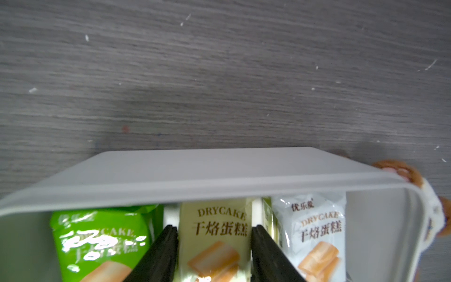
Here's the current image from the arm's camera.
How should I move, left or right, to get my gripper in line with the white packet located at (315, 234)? Right
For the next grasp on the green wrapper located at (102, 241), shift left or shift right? Left
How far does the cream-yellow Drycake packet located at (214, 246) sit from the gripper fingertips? 0.028 m
